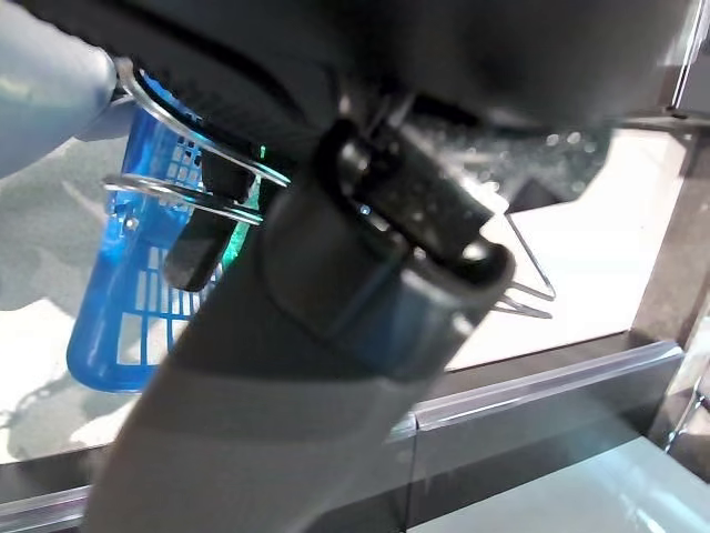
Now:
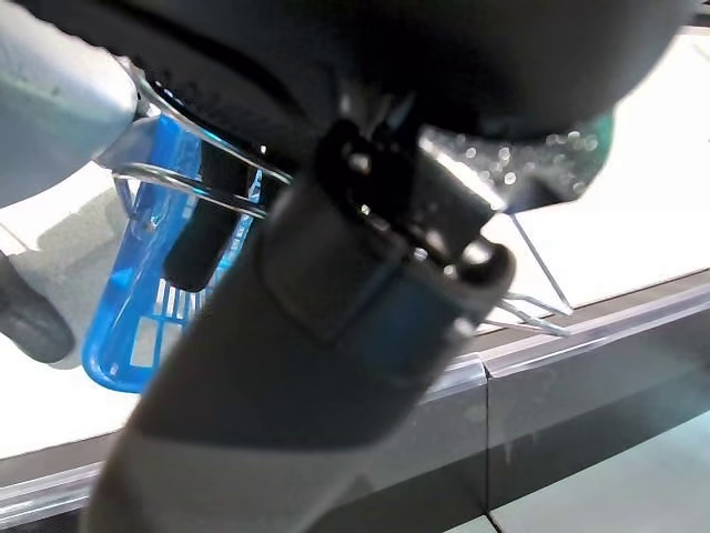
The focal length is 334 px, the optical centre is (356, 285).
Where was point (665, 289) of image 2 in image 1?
[582, 350]
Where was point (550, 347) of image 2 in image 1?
[474, 403]
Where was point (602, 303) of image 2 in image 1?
[532, 357]
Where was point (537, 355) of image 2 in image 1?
[461, 411]
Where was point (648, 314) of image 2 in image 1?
[559, 379]
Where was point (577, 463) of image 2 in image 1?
[485, 492]
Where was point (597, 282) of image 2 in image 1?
[527, 340]
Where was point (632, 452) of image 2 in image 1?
[532, 485]
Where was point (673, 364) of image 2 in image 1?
[575, 419]
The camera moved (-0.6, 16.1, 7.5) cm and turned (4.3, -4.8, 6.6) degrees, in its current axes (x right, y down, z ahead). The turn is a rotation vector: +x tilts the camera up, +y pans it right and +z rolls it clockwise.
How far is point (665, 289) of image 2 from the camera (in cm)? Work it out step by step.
Same point in image 1: (582, 350)
Lens distortion: small
Corrected for the turn = (582, 350) rotated by (-4.3, 4.8, -6.6) degrees = (637, 351)
Parallax in y = 351 − 289 = 62 px
Pixels from centre = 351 − 285 = 66 px
Depth = (focal length × move down − pixels from centre × move ahead) / parallax = (334 × 16.1 − 66 × 7.5) / 62 = (5377.4 − 495) / 62 = 4882.4 / 62 = 78.7 cm
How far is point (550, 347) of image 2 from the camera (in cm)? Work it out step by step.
Same point in image 1: (474, 403)
Lens distortion: small
Corrected for the turn = (474, 403) rotated by (-4.3, 4.8, -6.6) degrees = (526, 420)
Parallax in y = 420 − 347 = 73 px
Pixels from centre = 420 − 285 = 135 px
Depth = (focal length × move down − pixels from centre × move ahead) / parallax = (334 × 16.1 − 135 × 7.5) / 73 = (5377.4 − 1012.5) / 73 = 4364.9 / 73 = 59.8 cm
